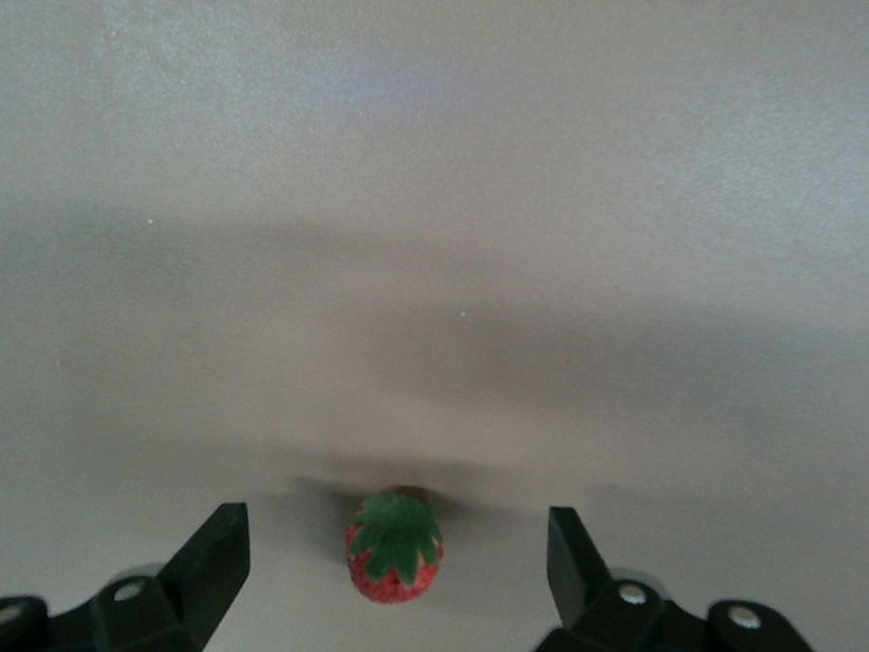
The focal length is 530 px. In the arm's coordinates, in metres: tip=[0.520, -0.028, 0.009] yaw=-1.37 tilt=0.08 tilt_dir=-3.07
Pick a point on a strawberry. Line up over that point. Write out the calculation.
Strawberry: pixel (394, 539)
Going straight down, the gripper lands at: (403, 519)
Offset right in the image ≈ -0.002 m
Offset up in the image ≈ 0.001 m
Image right, in the arm's axes = (cos(yaw), sin(yaw)) = (cos(-1.37), sin(-1.37)) = (0.199, -0.980)
Image up, in the arm's axes = (-sin(yaw), cos(yaw)) = (0.980, 0.199)
Move = offset right × image right + offset up × image up = -0.002 × (0.199, -0.980) + 0.001 × (0.980, 0.199) = (0.001, 0.002) m
Target = tip + move = (0.520, -0.028) + (0.001, 0.002) = (0.521, -0.026) m
Distance to move = √(0.001² + 0.002²) = 0.002 m
Already lined up (within 0.02 m)? 0.002 < 0.02, so yes
